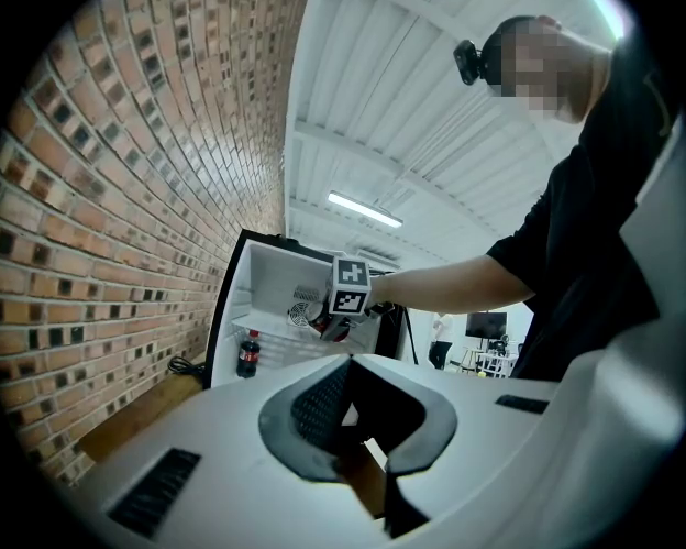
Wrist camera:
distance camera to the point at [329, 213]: 3.47 m
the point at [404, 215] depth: 2.94 m
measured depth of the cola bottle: 0.46 m
